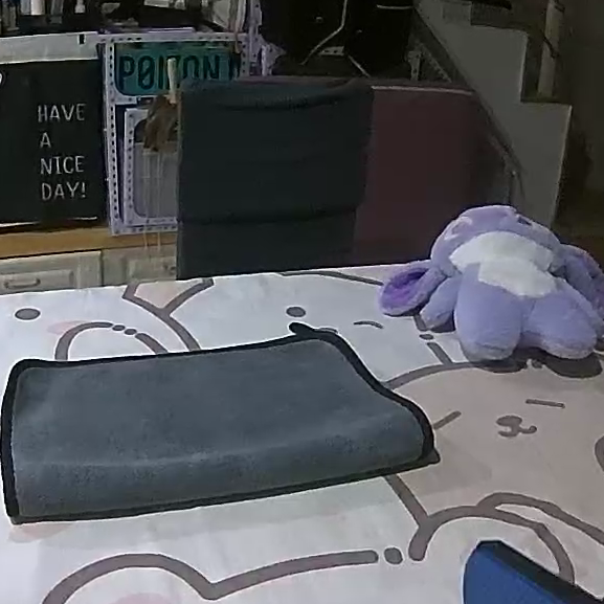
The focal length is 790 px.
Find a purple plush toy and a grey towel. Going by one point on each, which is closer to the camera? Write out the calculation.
Purple plush toy: at (501, 278), depth ≈ 70.3 cm
Grey towel: at (176, 430), depth ≈ 57.7 cm
Depths: 57.7 < 70.3
Answer: grey towel
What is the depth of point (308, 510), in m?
0.52
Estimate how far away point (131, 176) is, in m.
2.28
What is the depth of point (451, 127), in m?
2.13
